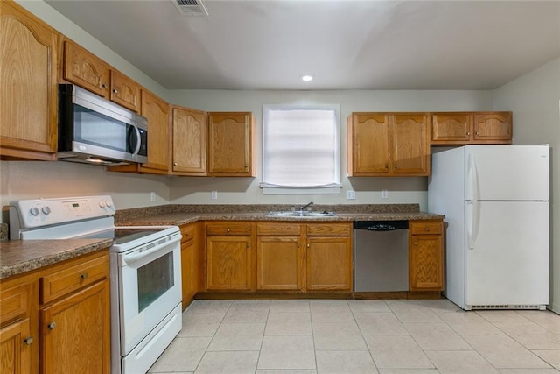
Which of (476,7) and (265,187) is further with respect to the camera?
(265,187)

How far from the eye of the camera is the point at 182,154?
3121 millimetres

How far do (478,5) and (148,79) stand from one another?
312 centimetres

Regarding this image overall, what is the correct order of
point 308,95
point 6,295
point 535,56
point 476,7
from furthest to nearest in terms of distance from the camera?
point 308,95 > point 535,56 > point 476,7 > point 6,295

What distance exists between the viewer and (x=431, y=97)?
364 cm

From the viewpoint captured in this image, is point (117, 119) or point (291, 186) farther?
point (291, 186)

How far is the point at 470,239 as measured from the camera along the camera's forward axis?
276cm

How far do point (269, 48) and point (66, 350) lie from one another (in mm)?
2491

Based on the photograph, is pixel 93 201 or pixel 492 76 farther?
pixel 492 76

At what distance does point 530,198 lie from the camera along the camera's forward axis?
273cm

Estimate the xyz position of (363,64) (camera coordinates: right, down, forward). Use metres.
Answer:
(0.84, -1.23, 2.86)

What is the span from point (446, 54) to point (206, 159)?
267cm

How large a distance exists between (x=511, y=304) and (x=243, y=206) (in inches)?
117

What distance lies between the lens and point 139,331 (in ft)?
5.80

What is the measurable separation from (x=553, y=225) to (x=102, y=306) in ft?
12.7

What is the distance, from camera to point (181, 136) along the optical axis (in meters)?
3.12

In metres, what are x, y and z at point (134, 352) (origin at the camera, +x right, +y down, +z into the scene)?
(-0.88, 1.00, 1.72)

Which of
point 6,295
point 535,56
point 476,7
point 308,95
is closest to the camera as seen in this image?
point 6,295

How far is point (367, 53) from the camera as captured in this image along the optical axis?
8.64ft

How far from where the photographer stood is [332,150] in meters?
3.65

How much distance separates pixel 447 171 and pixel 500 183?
479 mm

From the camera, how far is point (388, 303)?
2.96 meters

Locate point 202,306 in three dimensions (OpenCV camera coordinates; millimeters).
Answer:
(-796, 1224, 2928)
